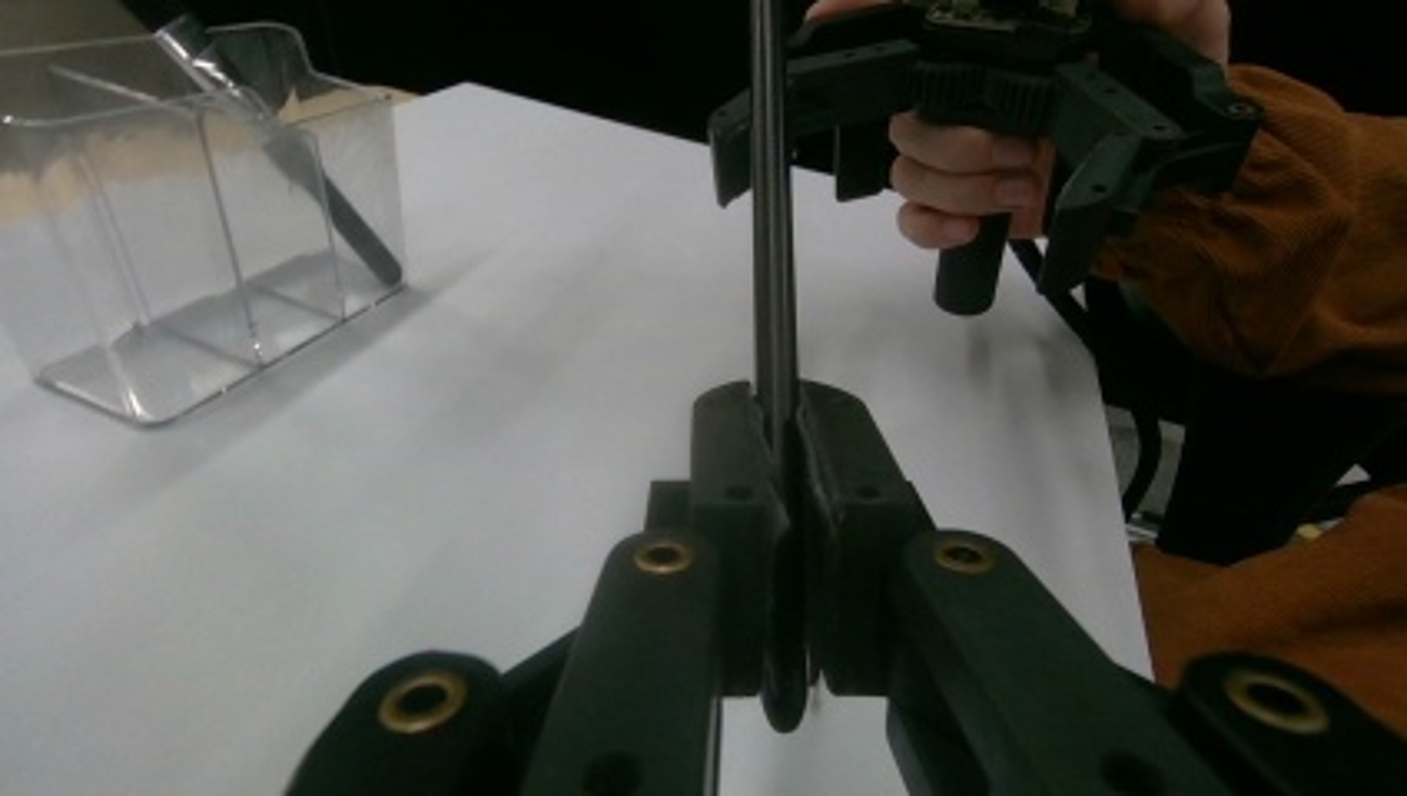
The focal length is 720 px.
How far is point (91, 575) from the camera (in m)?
0.192
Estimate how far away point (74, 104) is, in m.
0.225
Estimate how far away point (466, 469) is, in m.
0.246
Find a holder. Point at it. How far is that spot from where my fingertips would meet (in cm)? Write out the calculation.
Where the fingertips would meet: at (765, 446), depth ≈ 11.4 cm
Holder: at (204, 243), depth ≈ 22.8 cm
Forward = object depth − fingertip depth = 22.8 − 11.4 = 11.4 cm
Right of the fingertips ≈ -16.9 cm
Down from the fingertips ≈ -5.7 cm
Total distance = √(forward² + right² + down²) = √(11.4² + (-16.9)² + (-5.7)²) = 21.2 cm
